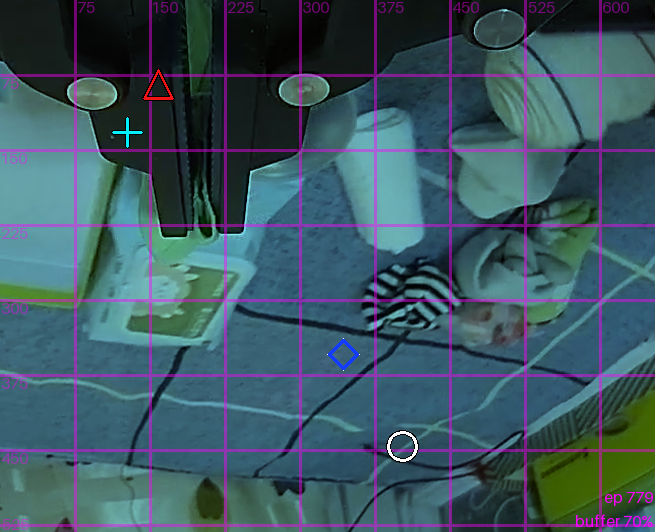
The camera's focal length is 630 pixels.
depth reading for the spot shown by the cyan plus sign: 90 millimeters
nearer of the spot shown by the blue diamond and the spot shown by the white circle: the spot shown by the blue diamond
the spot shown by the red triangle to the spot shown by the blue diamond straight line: 466 millimeters
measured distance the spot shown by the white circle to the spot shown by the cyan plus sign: 681 millimeters
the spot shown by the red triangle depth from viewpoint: 80 millimeters
